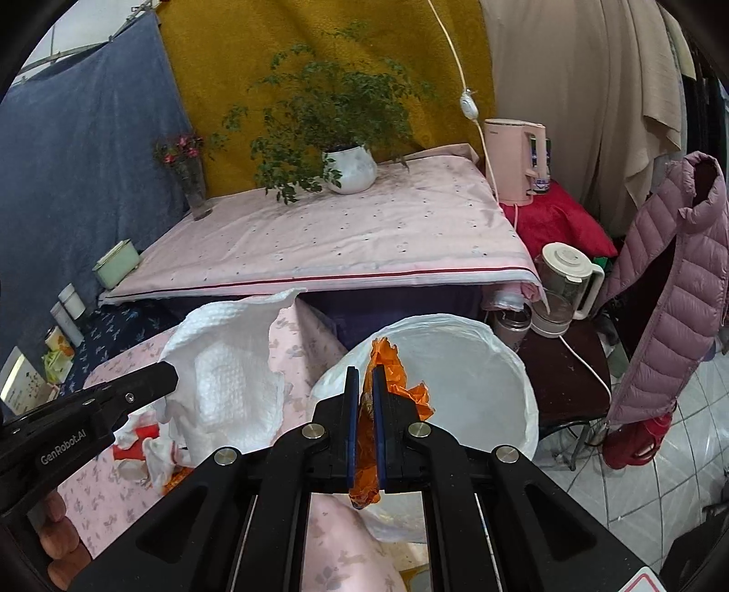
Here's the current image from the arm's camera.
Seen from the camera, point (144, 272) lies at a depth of 30.1 in.
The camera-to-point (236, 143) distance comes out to 37.6 in.
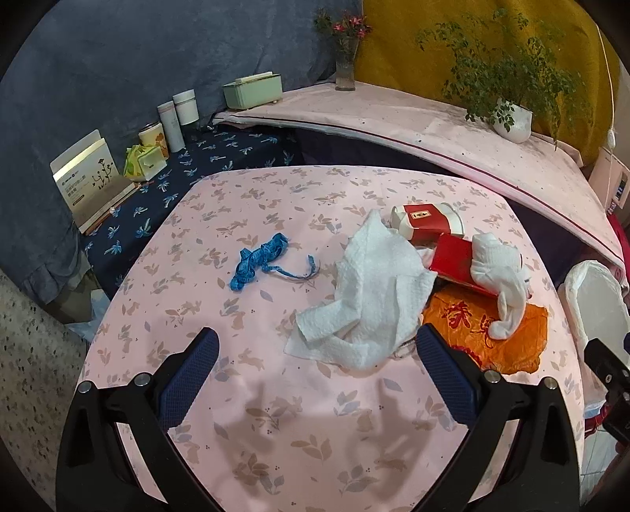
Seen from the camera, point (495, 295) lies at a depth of 6.6 in.
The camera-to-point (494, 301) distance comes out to 7.3 in.
